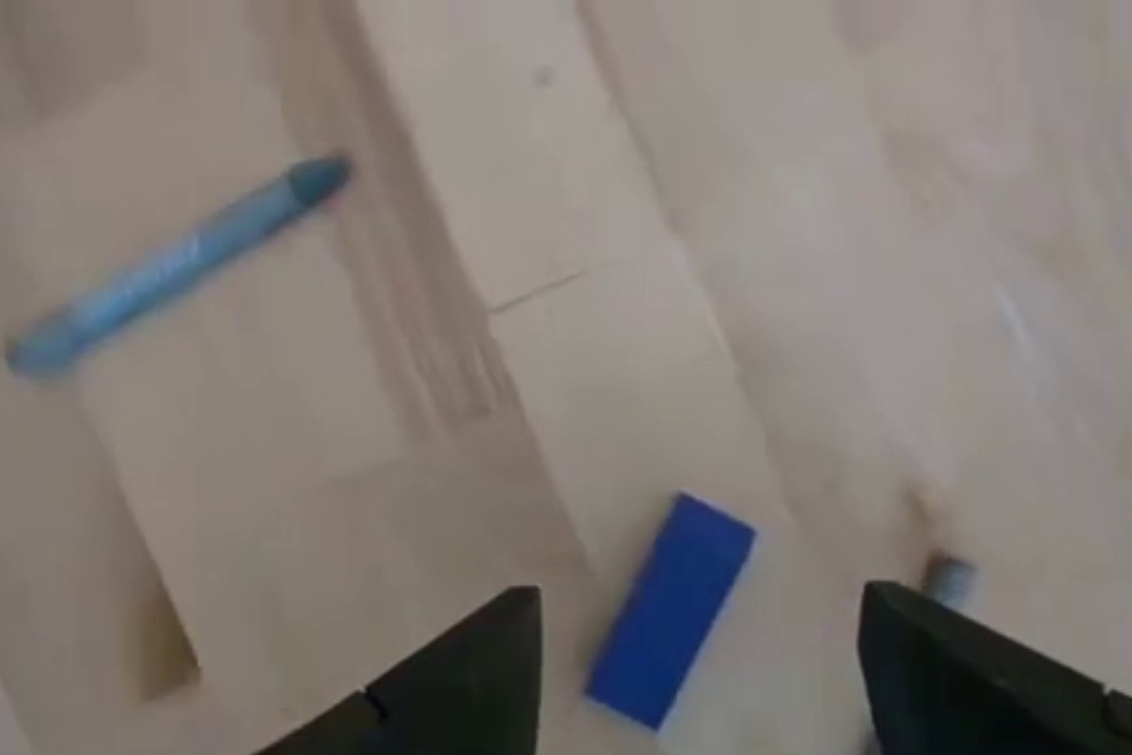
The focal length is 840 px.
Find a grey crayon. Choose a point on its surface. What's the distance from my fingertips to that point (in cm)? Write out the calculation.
Where the fingertips would meet: pixel (699, 617), depth ≈ 10.9 cm
Grey crayon: pixel (258, 217), depth ≈ 18.4 cm
Forward = object depth - fingertip depth = 18.4 - 10.9 = 7.5 cm
Right of the fingertips ≈ -8.9 cm
Down from the fingertips ≈ -7.5 cm
Distance = √(forward² + right² + down²) = √(7.5² + (-8.9)² + (-7.5)²) = 13.8 cm
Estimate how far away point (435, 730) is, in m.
0.067
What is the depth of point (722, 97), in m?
0.182
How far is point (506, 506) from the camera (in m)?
0.190
